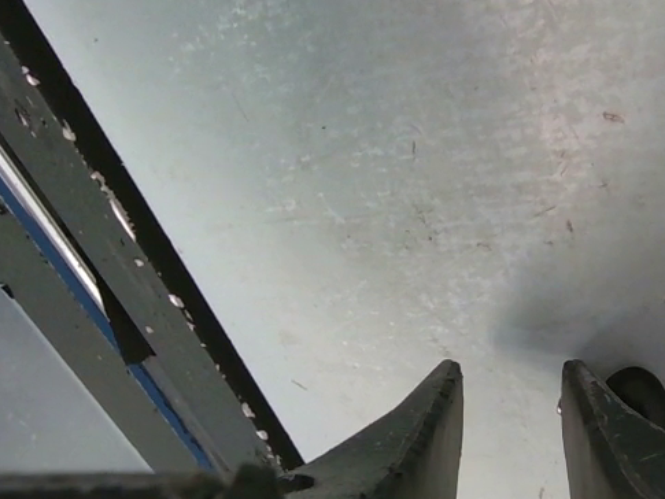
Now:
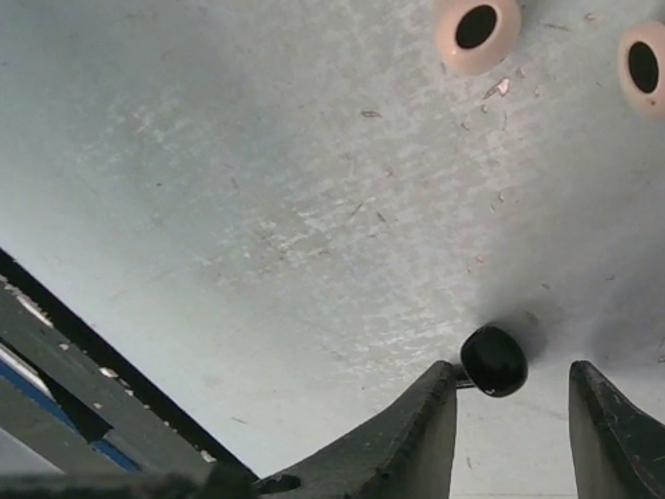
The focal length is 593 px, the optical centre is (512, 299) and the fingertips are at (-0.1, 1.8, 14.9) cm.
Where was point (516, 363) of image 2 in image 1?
[658, 410]
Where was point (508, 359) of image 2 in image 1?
[648, 402]
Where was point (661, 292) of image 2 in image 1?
out of view
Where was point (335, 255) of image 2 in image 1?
[494, 251]
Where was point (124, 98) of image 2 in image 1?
[327, 28]
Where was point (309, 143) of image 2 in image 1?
[523, 128]
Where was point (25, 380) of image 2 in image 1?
[80, 284]
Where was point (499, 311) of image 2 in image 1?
[659, 356]
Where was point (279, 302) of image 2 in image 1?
[404, 281]
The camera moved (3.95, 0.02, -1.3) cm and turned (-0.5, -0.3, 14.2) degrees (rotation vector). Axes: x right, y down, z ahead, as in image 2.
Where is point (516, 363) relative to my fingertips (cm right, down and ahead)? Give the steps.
Same point in image 1: (658, 410)
Lens distortion: small
Without the rotation = (658, 410) rotated by (0.5, 0.3, -14.2) degrees = (683, 365)
Parallax in x = 683 - 516 = 167 px
Pixels from centre = 683 - 512 = 171 px
Depth = (focal length · move right - pixels from centre · move ahead) / parallax = (593 · 3.95 - 171 · (-1.3)) / 167 = (2342.35 - (-222.3)) / 167 = 2564.65 / 167 = 15.4 cm
Right of the camera = (x - centre x) · depth / focal length = (516 - 512) · 15.4 / 593 = 0.1 cm
Down from the camera = (y - centre y) · depth / focal length = (363 - 299) · 15.4 / 593 = 1.7 cm
Offset = (right, down, depth) - fingertips = (0.1, 1.7, 15.4) - (-0.1, 1.8, 14.9) = (0.2, -0.1, 0.5) cm
Would closing now pinch that exact spot? yes
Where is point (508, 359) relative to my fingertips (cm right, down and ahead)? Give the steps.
Same point in image 1: (648, 402)
Lens distortion: small
Without the rotation = (648, 402) rotated by (0.5, 0.3, -14.2) degrees = (672, 360)
Parallax in x = 672 - 508 = 164 px
Pixels from centre = 672 - 512 = 160 px
Depth = (focal length · move right - pixels from centre · move ahead) / parallax = (593 · 3.95 - 160 · (-1.3)) / 164 = (2342.35 - (-208)) / 164 = 2550.35 / 164 = 15.6 cm
Right of the camera = (x - centre x) · depth / focal length = (508 - 512) · 15.6 / 593 = -0.1 cm
Down from the camera = (y - centre y) · depth / focal length = (359 - 299) · 15.6 / 593 = 1.6 cm
Offset = (right, down, depth) - fingertips = (-0.1, 1.6, 15.6) - (-0.1, 1.8, 14.9) = (0.0, -0.2, 0.7) cm
Would closing now pinch that exact spot? maybe
